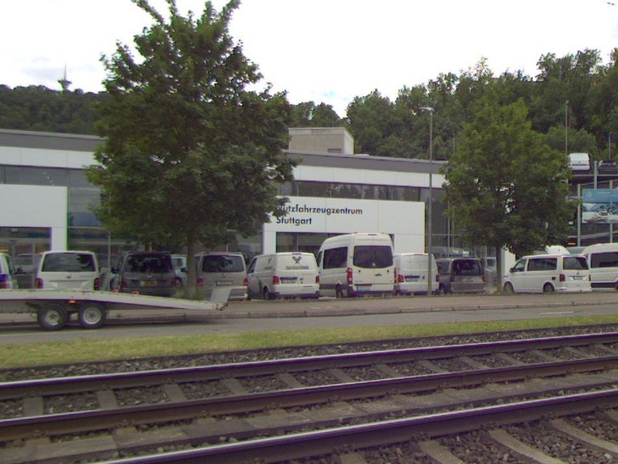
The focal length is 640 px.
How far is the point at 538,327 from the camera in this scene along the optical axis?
10.3 metres

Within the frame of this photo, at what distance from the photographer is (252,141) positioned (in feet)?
68.8

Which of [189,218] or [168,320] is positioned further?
[189,218]

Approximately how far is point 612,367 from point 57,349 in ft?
23.4

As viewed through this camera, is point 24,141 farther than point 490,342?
Yes

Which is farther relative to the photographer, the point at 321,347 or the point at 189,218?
the point at 189,218

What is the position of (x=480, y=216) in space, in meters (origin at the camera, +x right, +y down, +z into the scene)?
(6.62, -0.61, 24.17)

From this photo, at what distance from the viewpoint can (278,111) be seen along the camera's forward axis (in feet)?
68.9

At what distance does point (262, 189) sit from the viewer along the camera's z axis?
1903 cm

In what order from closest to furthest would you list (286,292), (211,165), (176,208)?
(211,165) < (176,208) < (286,292)

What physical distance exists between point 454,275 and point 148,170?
12976 millimetres

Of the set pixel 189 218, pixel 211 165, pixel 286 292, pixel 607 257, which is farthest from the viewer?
pixel 607 257

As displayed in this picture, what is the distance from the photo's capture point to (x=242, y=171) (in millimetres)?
19243

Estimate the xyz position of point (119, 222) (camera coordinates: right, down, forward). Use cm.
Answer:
(-523, -25, 1884)

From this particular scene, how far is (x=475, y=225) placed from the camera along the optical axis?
22878mm

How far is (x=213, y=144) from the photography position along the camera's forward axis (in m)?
19.6

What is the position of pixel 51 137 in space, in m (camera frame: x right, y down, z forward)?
(-11.72, -4.18, 31.47)

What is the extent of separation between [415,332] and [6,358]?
5.38 metres

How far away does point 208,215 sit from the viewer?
809 inches

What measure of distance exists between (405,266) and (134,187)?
434 inches

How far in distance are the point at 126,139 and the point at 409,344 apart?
12.0 metres

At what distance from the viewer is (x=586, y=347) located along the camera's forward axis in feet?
30.1

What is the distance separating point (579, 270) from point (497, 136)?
8.66m
